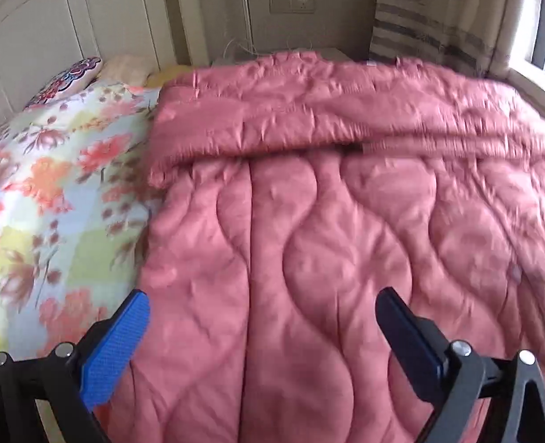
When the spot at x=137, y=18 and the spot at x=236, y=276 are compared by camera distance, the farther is the spot at x=137, y=18.
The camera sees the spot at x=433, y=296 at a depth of 13 cm.
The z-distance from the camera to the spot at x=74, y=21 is 67 cm.
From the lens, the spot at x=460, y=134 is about 20 cm away.
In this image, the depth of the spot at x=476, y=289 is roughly 13 cm.
